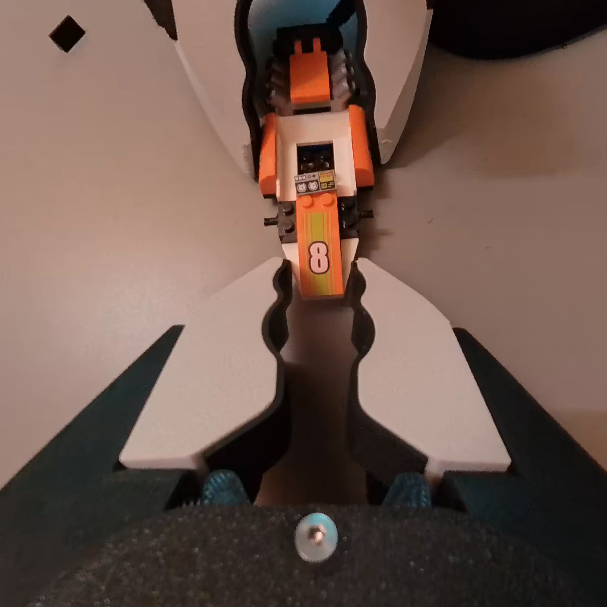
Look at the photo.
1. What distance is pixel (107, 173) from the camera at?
17.7 centimeters.
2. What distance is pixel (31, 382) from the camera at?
15.8 centimeters.
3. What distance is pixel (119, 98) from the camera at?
18.6 centimeters.
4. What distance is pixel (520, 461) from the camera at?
6.2 centimeters.
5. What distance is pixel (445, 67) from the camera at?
16.9 centimeters.
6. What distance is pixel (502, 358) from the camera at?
13.8 centimeters.
